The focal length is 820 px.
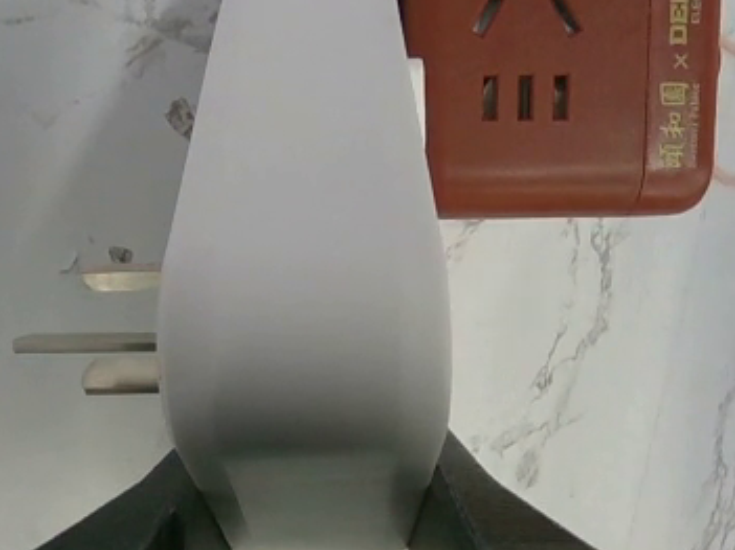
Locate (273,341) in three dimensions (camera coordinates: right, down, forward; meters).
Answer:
(-0.011, 0.008, 0.093)

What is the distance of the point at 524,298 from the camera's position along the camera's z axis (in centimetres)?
27.1

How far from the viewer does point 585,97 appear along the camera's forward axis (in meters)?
0.15

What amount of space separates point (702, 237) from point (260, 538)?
28.6 centimetres

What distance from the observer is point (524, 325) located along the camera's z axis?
27.1 cm

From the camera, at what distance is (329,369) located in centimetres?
9.4

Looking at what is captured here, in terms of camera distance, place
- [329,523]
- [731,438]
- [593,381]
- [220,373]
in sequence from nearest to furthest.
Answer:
[220,373] → [329,523] → [593,381] → [731,438]

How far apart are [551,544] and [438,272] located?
34 mm

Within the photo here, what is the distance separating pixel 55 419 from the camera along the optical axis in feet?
0.54

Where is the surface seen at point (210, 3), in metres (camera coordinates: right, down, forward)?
(-0.035, -0.061, 0.187)

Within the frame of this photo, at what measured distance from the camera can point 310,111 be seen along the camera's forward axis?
0.385 ft

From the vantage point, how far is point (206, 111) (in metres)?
0.12

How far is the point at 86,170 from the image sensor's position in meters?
0.17

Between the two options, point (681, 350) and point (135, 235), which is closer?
point (135, 235)

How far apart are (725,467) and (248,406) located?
348 millimetres

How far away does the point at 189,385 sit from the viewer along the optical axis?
0.09 metres

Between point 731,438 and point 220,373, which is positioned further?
point 731,438

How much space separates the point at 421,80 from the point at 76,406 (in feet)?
0.31

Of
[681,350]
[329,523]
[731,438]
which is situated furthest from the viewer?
[731,438]

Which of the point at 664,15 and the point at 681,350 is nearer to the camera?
the point at 664,15

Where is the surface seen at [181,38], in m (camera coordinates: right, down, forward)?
(-0.041, -0.052, 0.182)

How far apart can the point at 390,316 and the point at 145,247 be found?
9.7cm

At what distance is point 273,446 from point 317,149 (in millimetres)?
41
